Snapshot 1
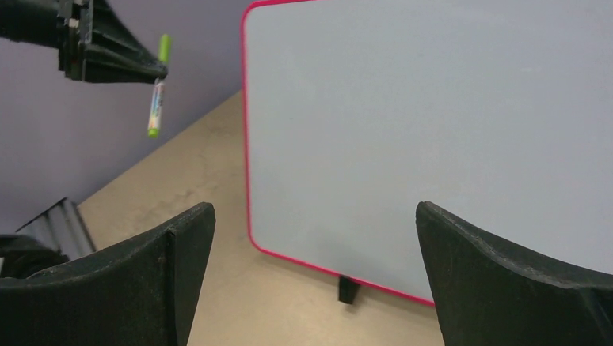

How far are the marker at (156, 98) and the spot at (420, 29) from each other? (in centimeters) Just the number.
28.0
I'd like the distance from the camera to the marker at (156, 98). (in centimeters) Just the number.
38.3
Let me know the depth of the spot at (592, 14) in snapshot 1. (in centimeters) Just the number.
22.9
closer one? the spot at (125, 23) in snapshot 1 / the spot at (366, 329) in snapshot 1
spot at (366, 329) in snapshot 1
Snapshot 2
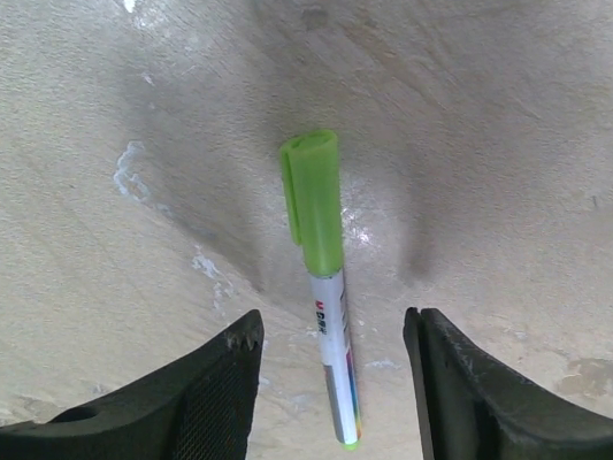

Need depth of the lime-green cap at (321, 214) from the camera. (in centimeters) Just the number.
13.1
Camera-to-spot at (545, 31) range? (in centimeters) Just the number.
10.5
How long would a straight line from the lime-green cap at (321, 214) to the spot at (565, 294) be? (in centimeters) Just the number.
9.1
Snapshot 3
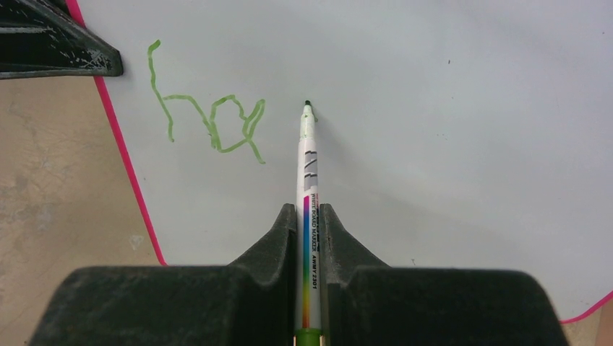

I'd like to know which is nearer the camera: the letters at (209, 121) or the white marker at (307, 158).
white marker
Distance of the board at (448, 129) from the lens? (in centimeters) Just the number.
19.9
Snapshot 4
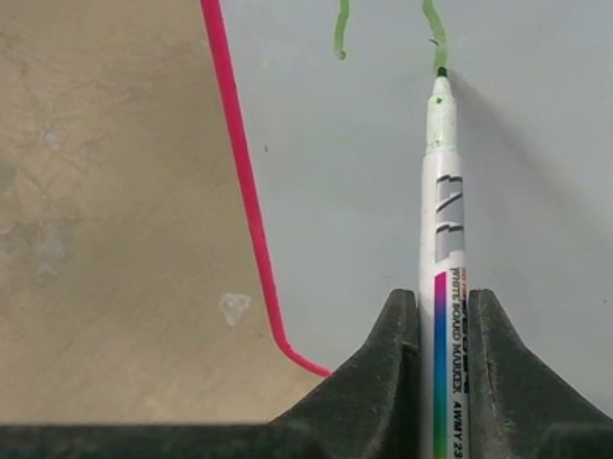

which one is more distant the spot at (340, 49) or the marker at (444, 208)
spot at (340, 49)
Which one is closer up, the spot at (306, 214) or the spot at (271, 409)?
spot at (306, 214)
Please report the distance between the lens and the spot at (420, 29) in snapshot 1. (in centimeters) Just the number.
29.0
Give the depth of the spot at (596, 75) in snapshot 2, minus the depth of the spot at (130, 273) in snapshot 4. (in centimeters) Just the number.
-26.9
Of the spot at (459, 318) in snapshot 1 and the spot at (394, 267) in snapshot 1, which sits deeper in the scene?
spot at (394, 267) in snapshot 1
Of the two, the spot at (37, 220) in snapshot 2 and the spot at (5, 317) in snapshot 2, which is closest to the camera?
spot at (37, 220) in snapshot 2
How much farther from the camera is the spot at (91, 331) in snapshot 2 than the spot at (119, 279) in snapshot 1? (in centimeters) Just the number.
8.9
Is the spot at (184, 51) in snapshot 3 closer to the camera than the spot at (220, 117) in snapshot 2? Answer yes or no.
No
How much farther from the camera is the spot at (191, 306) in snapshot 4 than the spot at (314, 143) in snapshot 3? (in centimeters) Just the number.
19.4
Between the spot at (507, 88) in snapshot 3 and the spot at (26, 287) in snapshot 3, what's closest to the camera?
spot at (507, 88) in snapshot 3
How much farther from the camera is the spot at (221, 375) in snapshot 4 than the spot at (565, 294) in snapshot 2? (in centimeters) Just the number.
20.0
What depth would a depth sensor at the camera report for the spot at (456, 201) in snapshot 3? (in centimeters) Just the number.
23.5
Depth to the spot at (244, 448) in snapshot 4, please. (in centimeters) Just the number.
3.7
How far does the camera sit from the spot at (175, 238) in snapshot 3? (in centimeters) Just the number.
28.8
